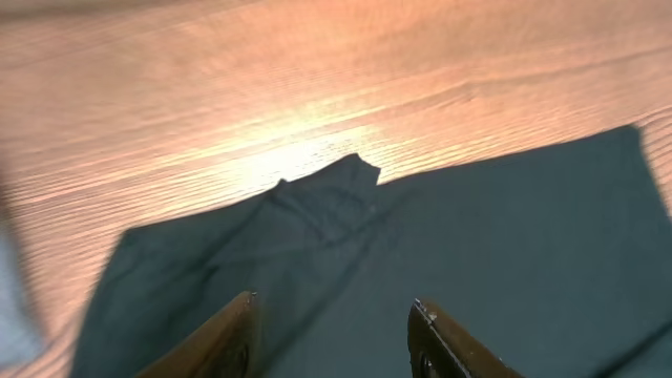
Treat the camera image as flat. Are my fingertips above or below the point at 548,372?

In the camera image, the fingertips are above the point at 548,372.

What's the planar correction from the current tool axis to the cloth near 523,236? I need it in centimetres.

It's 19.5 centimeters to the right and 12.8 centimeters down.

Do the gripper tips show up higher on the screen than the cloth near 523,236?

No.

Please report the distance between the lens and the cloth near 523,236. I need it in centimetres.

Roughly 35.5 centimeters.

